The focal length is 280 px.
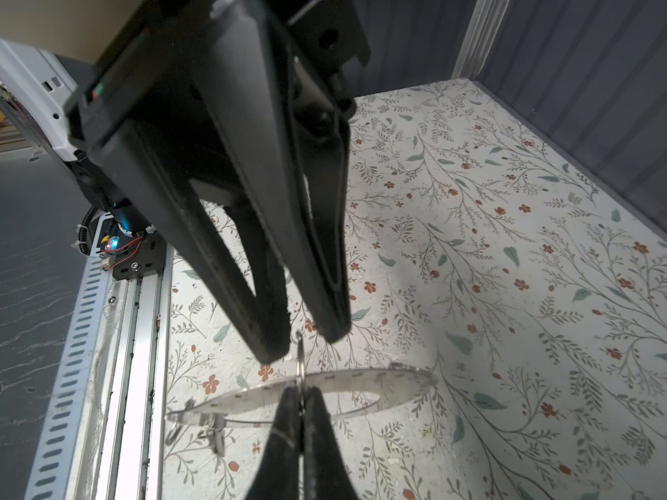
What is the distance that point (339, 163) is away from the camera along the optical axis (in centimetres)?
10.7

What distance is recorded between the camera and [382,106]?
25.56 inches

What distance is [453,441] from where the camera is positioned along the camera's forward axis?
30.2 centimetres

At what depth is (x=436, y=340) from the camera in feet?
1.172

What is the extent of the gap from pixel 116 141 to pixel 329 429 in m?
0.098

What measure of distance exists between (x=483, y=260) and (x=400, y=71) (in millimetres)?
516

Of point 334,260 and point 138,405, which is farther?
point 138,405

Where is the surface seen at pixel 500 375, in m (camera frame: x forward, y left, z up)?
(0.340, -0.184, -0.131)

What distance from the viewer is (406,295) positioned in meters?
0.389

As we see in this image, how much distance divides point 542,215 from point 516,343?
22.2 cm

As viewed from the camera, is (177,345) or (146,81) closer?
(146,81)

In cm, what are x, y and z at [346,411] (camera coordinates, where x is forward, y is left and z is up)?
(30.7, -1.1, -16.2)

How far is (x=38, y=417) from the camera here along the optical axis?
0.917 feet

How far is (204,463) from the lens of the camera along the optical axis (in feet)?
0.896

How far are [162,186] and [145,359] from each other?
33.8 centimetres

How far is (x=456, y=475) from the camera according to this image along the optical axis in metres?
0.286

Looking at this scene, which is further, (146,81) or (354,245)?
(354,245)
